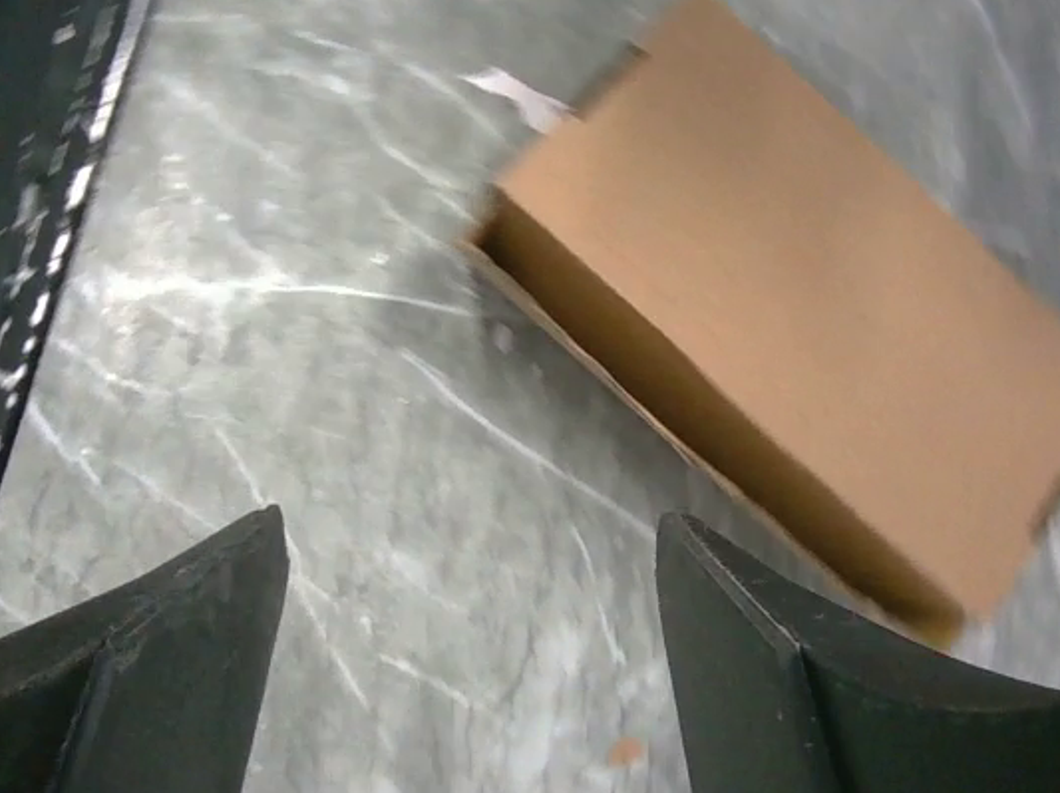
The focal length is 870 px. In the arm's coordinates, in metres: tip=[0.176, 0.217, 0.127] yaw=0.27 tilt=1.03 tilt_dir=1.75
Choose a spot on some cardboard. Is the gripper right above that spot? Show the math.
Cardboard: at (726, 251)
Going straight down, the gripper lands at: (432, 549)
Error right in the picture ≈ 0.077 m
Error up in the picture ≈ 0.081 m
Picture right, in the arm's axes = (cos(yaw), sin(yaw)) = (cos(0.27), sin(0.27)) = (0.964, 0.267)
Picture up, in the arm's axes = (-sin(yaw), cos(yaw)) = (-0.267, 0.964)
Move = error right × picture right + error up × picture up = 0.077 × (0.964, 0.267) + 0.081 × (-0.267, 0.964) = (0.053, 0.099) m
Target = tip + move = (0.176, 0.217) + (0.053, 0.099) = (0.229, 0.316) m
Distance to move = √(0.053² + 0.099²) = 0.112 m
Lined up (within 0.02 m)? 0.112 ≥ 0.02, so no
